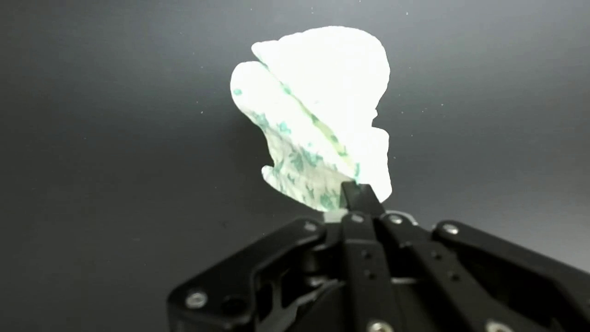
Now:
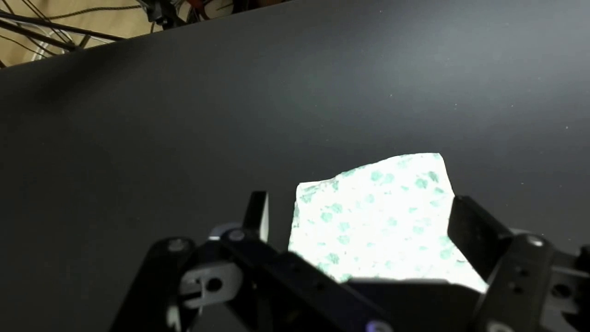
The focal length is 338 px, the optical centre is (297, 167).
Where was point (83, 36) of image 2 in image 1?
out of view
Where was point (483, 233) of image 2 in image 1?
on the gripper
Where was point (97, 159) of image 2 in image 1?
out of view
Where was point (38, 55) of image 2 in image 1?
out of view
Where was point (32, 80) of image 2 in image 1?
out of view
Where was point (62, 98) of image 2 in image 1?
out of view
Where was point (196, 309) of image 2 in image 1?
on the gripper
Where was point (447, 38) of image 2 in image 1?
out of view
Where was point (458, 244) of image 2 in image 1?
on the gripper
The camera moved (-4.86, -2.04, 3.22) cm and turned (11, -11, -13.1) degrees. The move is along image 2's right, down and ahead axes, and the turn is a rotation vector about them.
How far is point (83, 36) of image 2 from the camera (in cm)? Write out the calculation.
Same point in image 1: out of view, so can't triangulate
Depth ≈ 124.9 cm
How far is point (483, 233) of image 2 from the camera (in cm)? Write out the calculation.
Same point in image 1: it moves with the camera, so can't triangulate
Depth ≈ 13.2 cm
